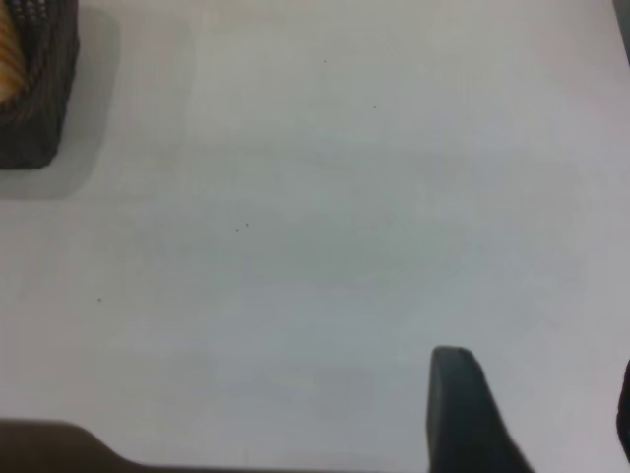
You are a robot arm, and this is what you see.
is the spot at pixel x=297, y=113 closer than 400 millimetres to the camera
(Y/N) N
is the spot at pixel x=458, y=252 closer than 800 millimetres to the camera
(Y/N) Y
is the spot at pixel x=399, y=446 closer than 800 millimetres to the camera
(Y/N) Y
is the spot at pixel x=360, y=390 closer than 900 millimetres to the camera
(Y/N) Y
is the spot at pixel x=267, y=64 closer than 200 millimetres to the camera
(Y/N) N
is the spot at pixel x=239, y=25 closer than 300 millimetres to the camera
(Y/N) N
